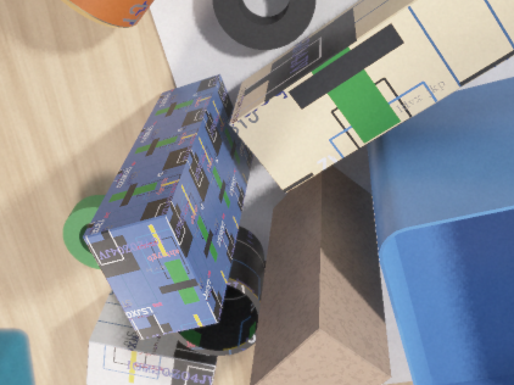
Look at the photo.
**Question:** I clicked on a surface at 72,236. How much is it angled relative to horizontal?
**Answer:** approximately 1 degree

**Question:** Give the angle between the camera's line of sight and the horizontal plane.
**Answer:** approximately 60 degrees

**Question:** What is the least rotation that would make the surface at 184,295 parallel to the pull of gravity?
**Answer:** approximately 90 degrees

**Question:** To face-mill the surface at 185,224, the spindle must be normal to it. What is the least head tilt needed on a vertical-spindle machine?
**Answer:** approximately 90 degrees

